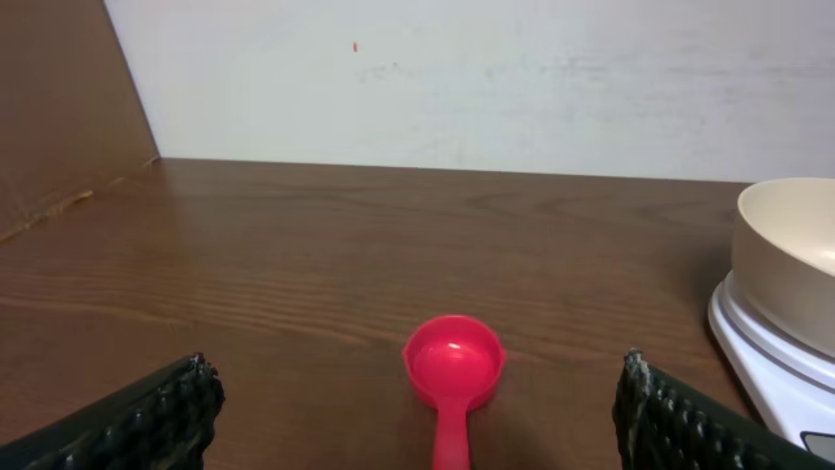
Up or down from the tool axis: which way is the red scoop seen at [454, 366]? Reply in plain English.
Shift down.
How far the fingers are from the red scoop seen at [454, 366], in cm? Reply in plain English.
It's 20.5 centimeters.
